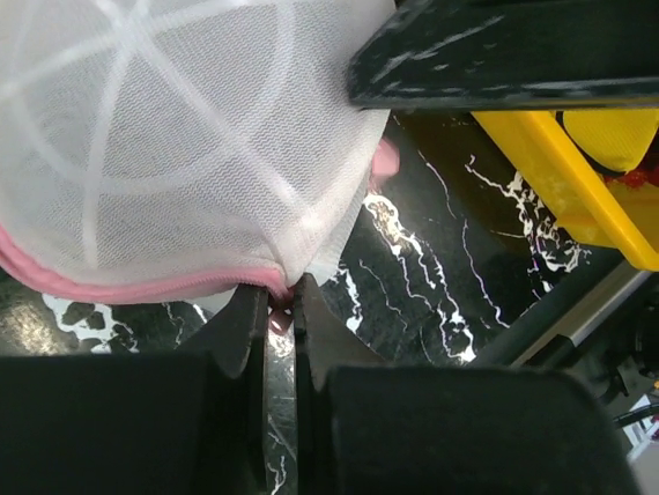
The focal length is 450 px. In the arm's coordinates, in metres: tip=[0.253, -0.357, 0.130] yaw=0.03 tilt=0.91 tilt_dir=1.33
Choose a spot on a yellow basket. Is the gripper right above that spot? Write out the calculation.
Yellow basket: at (616, 216)
Where the gripper would land: (284, 280)
Gap right in the picture ≈ 0.234 m
Gap up in the picture ≈ 0.026 m
Picture right, in the arm's axes = (cos(yaw), sin(yaw)) = (cos(0.03), sin(0.03)) = (1.000, 0.030)
Picture up, in the arm's axes = (-sin(yaw), cos(yaw)) = (-0.030, 1.000)
Move = gap right × picture right + gap up × picture up = 0.234 × (1.000, 0.030) + 0.026 × (-0.030, 1.000) = (0.233, 0.033) m
Target = tip + move = (0.253, -0.357) + (0.233, 0.033) = (0.486, -0.324) m
Distance to move = √(0.233² + 0.033²) = 0.235 m
Lined up (within 0.02 m)? 0.235 ≥ 0.02, so no
